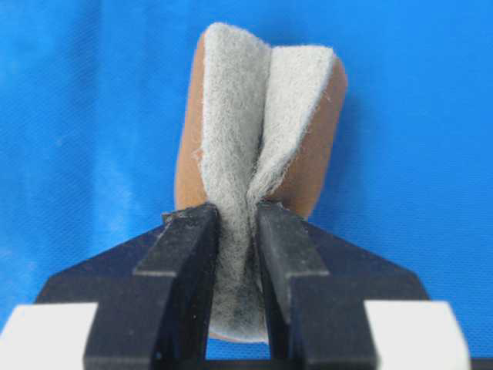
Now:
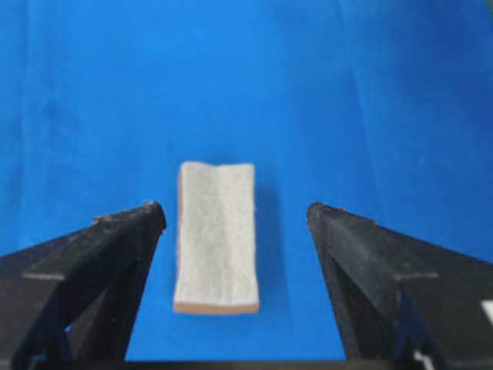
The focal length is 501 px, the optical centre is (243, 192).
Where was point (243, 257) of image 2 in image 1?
out of view
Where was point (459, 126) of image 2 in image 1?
out of view
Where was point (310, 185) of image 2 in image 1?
out of view
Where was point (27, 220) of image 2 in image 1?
[143, 117]
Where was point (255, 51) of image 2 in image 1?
out of view
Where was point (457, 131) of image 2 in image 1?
out of view
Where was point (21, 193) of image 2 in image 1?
[135, 64]
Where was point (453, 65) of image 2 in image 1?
out of view
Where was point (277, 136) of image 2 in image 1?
out of view
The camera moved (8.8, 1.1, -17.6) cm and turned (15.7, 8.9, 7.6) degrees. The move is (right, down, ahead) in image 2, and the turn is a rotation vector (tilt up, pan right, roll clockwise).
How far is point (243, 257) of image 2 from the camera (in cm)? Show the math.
Same point in image 1: out of view, so can't triangulate
Estimated depth: about 35.0 cm
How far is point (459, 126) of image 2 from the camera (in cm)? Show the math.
Same point in image 1: out of view, so can't triangulate
Estimated depth: about 44.9 cm
